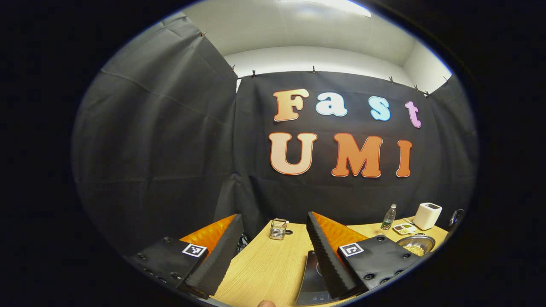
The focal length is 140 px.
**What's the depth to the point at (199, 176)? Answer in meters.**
0.666 m

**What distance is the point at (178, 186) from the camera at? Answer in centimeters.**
51.9 cm

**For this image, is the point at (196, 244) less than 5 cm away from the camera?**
nope

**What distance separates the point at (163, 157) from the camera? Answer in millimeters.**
447 mm

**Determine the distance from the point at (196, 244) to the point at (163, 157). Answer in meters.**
0.567 m

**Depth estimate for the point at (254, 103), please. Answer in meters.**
1.063 m

